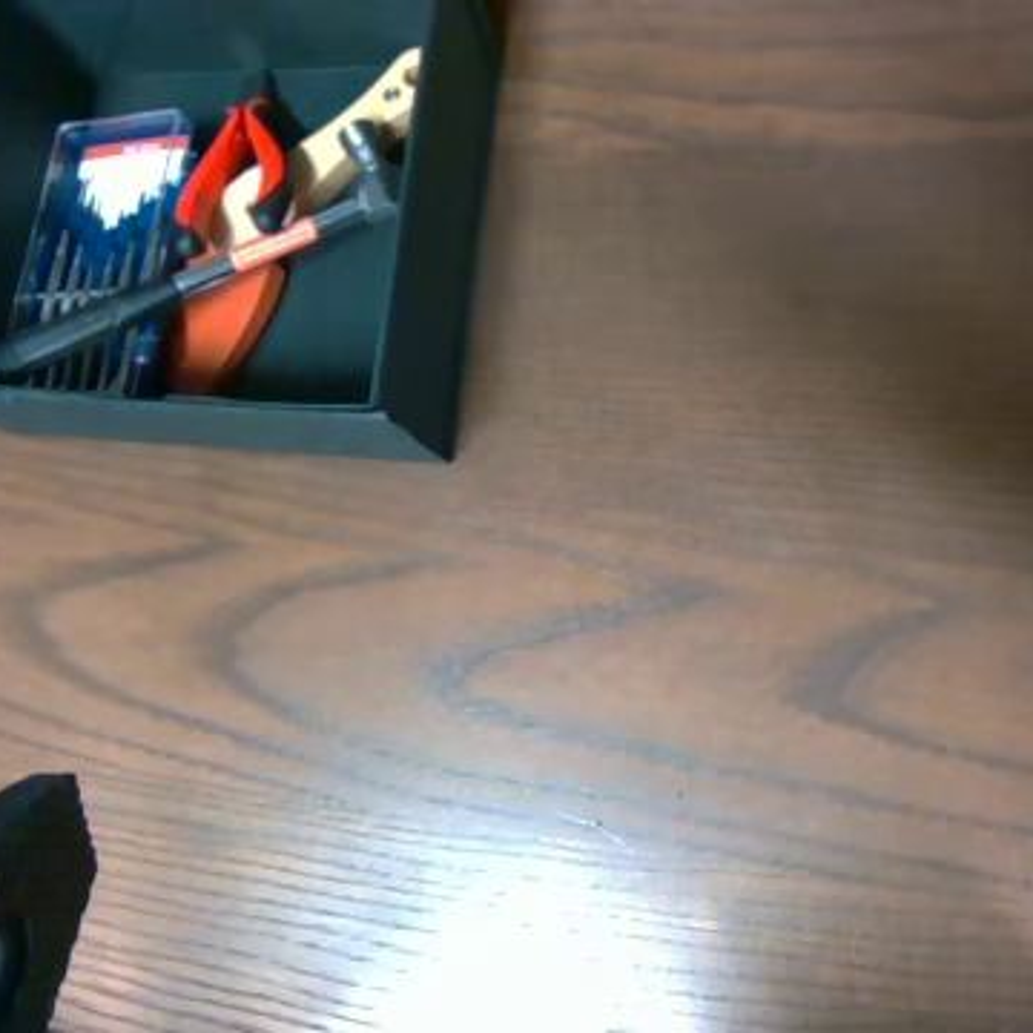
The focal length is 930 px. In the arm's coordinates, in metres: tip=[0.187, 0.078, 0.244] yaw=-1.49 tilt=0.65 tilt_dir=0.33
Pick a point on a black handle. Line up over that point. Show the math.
Black handle: pixel (84, 328)
Where the gripper would land: (655, 747)
Error right in the picture ~ -0.213 m
Error up in the picture ~ 0.155 m
Picture right, in the arm's axes = (cos(yaw), sin(yaw)) = (cos(-1.49), sin(-1.49)) = (0.081, -0.997)
Picture up, in the arm's axes = (-sin(yaw), cos(yaw)) = (0.997, 0.081)
Move = error right * picture right + error up * picture up = -0.213 * (0.081, -0.997) + 0.155 * (0.997, 0.081) = (0.137, 0.225) m
Target = tip + move = (0.187, 0.078) + (0.137, 0.225) = (0.324, 0.303) m
Distance to move = sqrt(0.137**2 + 0.225**2) = 0.263 m
Lined up before moving (within 0.02 m)? 0.263 >= 0.02, so no
